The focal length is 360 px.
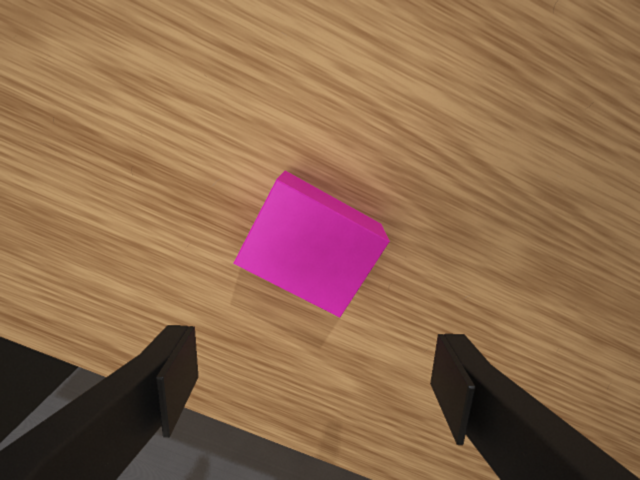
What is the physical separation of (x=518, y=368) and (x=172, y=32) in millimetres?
355

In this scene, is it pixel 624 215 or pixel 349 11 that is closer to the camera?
pixel 349 11

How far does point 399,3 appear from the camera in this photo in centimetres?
21.9

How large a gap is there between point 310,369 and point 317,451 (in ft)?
0.29

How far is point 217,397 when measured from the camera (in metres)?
0.32

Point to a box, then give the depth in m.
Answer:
(312, 244), 0.224 m

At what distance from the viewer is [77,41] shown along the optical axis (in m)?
0.23

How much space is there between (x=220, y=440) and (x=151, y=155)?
595mm

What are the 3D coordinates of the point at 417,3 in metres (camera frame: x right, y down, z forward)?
(0.059, -0.143, 0.219)

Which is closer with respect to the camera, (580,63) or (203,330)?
(580,63)

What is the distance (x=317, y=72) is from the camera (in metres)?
0.23

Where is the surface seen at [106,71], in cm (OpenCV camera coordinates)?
(-13.9, -11.0, 23.6)

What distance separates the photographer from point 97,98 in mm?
241

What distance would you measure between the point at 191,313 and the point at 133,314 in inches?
1.87

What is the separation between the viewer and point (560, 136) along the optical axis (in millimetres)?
240

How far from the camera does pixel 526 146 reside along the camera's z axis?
24.2cm

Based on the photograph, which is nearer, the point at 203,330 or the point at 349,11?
the point at 349,11

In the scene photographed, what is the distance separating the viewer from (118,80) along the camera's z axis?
0.24 metres
